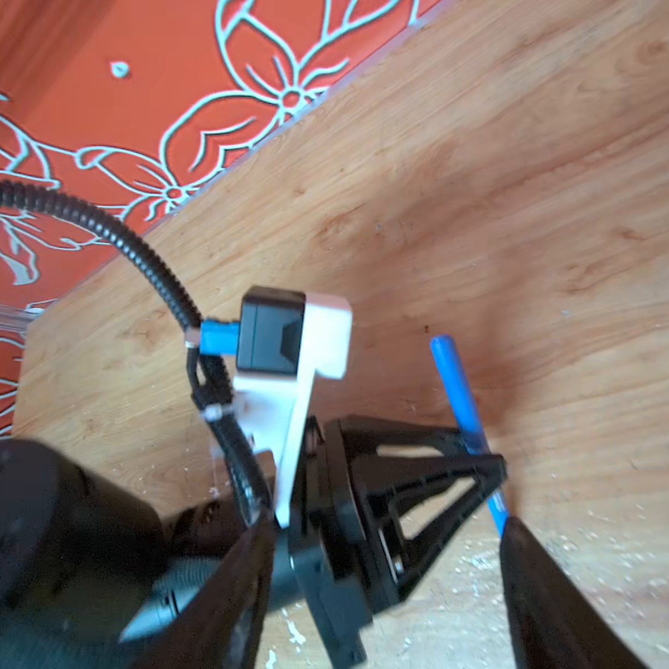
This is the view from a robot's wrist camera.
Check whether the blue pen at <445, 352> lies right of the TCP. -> Yes.
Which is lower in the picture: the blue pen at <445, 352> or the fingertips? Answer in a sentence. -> In the picture, the fingertips appear lower than the blue pen at <445, 352>.
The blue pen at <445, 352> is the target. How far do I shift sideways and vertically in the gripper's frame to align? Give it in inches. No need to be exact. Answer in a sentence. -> It's 1 in to the right and 1 in down.
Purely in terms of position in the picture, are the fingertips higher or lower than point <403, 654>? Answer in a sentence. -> In the picture, the fingertips appear higher than point <403, 654>.
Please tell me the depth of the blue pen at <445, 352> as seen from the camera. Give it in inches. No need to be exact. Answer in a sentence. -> The depth is 9 in.
